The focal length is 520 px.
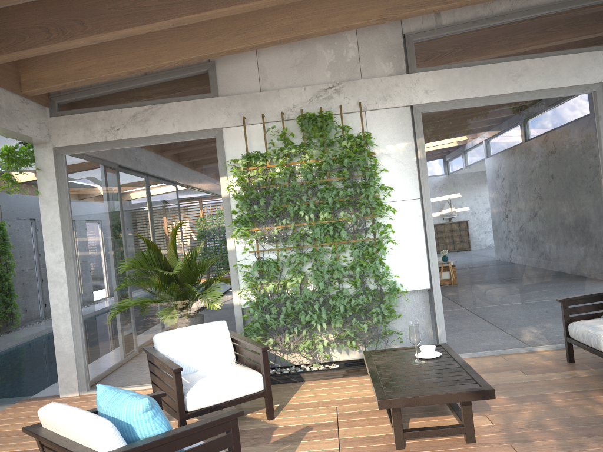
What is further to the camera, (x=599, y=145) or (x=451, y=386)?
(x=599, y=145)

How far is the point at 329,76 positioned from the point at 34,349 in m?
7.25

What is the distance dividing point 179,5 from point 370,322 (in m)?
3.37

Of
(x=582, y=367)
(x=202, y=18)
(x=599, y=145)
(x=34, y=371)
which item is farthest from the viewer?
(x=34, y=371)

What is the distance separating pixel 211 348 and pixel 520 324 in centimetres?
316

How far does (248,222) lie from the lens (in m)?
5.29

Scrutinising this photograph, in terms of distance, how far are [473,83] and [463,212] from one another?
1.33 metres

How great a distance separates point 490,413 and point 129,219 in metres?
3.93

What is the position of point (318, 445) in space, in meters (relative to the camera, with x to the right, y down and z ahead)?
(0.12, 1.52, 3.62)

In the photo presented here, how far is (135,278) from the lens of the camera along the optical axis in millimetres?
5566

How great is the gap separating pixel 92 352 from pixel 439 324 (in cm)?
368

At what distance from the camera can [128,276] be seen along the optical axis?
219 inches

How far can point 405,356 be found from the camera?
4141 mm

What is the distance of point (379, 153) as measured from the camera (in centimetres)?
543

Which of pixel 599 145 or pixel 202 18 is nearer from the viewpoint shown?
pixel 202 18

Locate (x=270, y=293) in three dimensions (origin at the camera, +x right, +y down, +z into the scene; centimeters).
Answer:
(-32, 69, 533)

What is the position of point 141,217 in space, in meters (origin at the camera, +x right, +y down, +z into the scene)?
(-1.71, -0.09, 5.56)

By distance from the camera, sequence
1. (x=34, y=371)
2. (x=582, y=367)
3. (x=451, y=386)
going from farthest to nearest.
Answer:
(x=34, y=371), (x=582, y=367), (x=451, y=386)

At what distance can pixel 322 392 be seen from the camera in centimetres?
475

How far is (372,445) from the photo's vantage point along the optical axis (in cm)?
352

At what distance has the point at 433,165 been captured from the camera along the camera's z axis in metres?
5.43

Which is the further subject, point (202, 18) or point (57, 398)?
point (57, 398)

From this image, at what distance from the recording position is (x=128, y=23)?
13.5 feet
